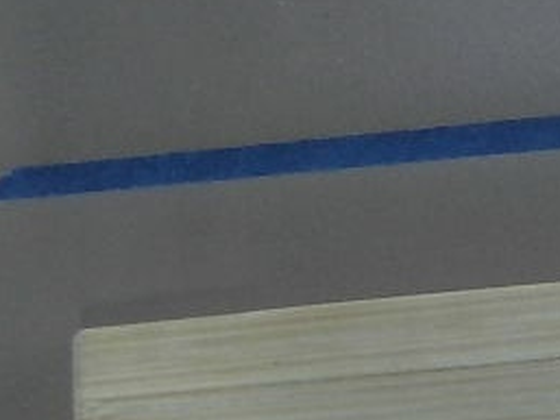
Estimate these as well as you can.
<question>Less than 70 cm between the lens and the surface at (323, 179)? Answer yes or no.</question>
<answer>yes</answer>
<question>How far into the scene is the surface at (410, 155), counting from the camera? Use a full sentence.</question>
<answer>The depth of the surface at (410, 155) is 29.5 cm.</answer>
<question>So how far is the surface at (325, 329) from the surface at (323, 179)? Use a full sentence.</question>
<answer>The surface at (325, 329) and the surface at (323, 179) sit about 4.6 cm from each other.</answer>
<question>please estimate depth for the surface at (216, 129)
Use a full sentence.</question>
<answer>The distance between the lens and the surface at (216, 129) is 31.0 cm.</answer>
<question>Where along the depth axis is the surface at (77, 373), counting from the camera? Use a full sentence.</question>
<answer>The surface at (77, 373) has a depth from the camera of 29.8 cm.</answer>
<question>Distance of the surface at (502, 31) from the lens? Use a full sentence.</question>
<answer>From where the picture was taken, the surface at (502, 31) is about 29.2 cm away.</answer>
